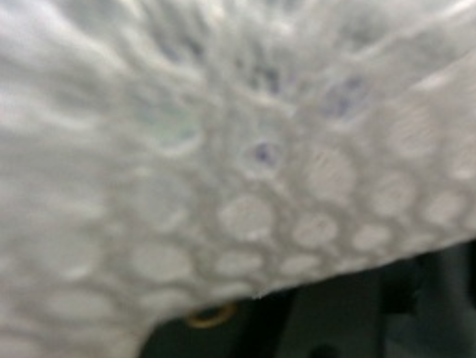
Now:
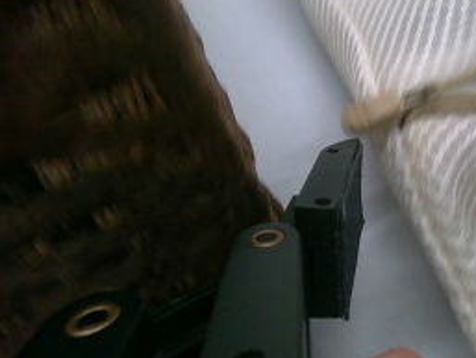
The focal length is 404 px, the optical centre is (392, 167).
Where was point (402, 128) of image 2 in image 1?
out of view
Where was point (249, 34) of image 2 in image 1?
out of view
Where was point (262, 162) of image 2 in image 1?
out of view
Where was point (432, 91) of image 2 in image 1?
out of view
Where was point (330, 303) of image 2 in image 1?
on the gripper
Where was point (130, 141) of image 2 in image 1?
on the gripper
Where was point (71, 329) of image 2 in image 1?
on the gripper
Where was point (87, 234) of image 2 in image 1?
on the gripper
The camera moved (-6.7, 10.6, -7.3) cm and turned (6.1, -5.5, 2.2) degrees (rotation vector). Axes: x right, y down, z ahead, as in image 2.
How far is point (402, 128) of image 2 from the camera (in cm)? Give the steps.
Same point in image 1: out of view, so can't triangulate
Depth by eye: about 10.3 cm
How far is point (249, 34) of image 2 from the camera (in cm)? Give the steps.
Same point in image 1: out of view, so can't triangulate
Depth by eye: about 17.7 cm
